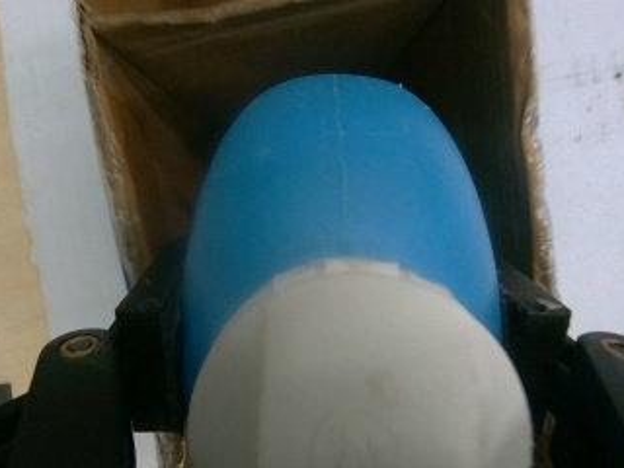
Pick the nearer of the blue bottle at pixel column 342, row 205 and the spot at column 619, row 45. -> the blue bottle at pixel column 342, row 205
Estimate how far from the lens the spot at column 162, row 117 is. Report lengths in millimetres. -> 136 millimetres
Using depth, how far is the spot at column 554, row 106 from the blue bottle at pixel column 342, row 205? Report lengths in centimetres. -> 24.6 centimetres
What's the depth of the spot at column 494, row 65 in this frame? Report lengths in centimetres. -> 10.4 centimetres
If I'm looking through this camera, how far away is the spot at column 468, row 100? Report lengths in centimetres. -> 10.8 centimetres
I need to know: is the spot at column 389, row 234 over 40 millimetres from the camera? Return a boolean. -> true
